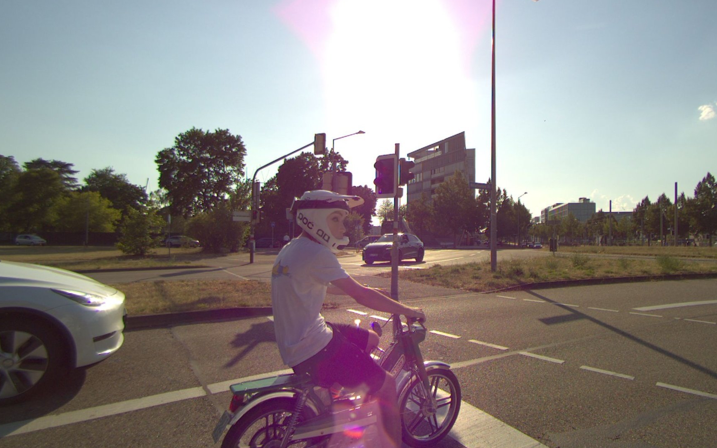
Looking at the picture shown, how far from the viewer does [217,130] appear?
72062 millimetres

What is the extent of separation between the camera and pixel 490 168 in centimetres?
1407

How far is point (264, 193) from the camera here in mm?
70284

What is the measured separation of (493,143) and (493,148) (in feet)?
0.71

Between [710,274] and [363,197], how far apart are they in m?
16.6

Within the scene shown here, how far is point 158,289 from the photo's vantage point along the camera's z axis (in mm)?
9048

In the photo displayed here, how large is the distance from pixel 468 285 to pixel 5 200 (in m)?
92.2

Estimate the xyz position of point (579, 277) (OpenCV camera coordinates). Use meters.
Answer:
(6.56, 1.52, 11.92)

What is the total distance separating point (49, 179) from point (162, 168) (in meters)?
18.7

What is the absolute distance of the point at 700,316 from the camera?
697 centimetres

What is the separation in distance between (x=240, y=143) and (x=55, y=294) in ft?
241

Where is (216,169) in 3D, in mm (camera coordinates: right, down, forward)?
(-23504, -8674, 69237)

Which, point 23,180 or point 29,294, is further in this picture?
point 23,180

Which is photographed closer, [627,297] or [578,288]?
[627,297]

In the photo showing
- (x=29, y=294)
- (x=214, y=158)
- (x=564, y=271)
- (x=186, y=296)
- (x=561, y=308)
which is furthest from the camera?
(x=214, y=158)

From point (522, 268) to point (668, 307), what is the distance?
18.2 ft

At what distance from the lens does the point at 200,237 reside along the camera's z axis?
33.2 meters

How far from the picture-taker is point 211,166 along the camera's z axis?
69.7 meters

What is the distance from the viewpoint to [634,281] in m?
11.6

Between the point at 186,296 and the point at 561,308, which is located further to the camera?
the point at 186,296

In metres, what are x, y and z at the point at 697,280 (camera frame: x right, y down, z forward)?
(10.20, 1.64, 11.94)

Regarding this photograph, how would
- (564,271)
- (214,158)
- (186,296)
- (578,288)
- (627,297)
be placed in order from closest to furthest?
(186,296) → (627,297) → (578,288) → (564,271) → (214,158)

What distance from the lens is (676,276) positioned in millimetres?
13069
